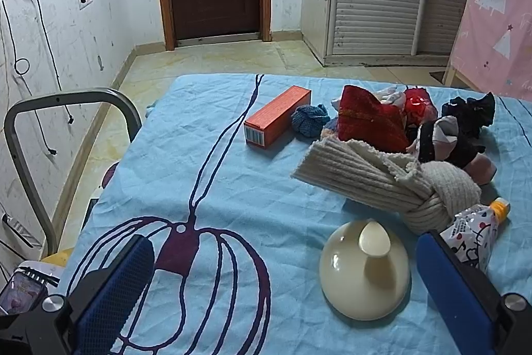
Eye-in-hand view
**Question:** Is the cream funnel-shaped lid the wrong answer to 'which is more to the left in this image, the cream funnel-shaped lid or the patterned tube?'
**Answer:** No.

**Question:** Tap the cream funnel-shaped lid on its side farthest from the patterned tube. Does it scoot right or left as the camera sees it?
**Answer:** Right.

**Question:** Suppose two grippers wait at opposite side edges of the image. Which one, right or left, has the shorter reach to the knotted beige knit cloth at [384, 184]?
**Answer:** Right.

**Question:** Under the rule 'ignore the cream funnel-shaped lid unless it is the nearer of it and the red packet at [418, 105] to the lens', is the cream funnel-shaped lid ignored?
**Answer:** No.

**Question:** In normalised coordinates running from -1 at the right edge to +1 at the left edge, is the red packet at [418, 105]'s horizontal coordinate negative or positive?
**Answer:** Negative.

